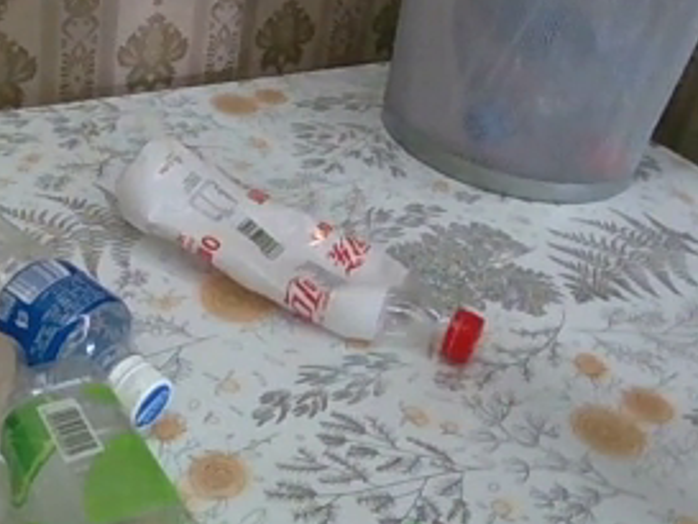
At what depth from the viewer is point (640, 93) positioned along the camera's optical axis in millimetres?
754

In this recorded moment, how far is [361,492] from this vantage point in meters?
0.496

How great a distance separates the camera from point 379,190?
749mm

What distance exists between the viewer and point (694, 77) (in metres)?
0.956

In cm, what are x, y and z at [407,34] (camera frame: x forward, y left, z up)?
(78.4, -4.5, 17.9)

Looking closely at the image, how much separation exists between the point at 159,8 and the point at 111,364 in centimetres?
42.0

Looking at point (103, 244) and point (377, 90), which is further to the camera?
point (377, 90)

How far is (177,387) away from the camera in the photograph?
0.527 metres

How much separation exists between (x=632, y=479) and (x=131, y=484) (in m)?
0.278

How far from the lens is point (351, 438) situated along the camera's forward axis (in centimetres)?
52.6

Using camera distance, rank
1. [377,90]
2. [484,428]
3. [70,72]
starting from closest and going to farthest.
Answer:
1. [484,428]
2. [70,72]
3. [377,90]

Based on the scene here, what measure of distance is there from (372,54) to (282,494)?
0.604 m

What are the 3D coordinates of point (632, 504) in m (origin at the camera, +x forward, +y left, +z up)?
(0.532, -0.139, -0.120)

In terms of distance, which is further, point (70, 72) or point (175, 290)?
point (70, 72)

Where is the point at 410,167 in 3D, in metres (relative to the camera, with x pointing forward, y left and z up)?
(0.786, -0.046, 0.074)

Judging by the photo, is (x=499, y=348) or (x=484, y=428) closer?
(x=484, y=428)

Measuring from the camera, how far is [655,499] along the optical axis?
0.538m

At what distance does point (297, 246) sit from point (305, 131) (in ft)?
0.690

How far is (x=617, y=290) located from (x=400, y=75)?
242 millimetres

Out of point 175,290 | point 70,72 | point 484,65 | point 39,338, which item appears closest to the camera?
point 39,338

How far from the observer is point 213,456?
494 mm

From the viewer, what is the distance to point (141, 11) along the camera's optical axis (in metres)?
0.792

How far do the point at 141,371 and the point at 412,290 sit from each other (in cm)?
22.6
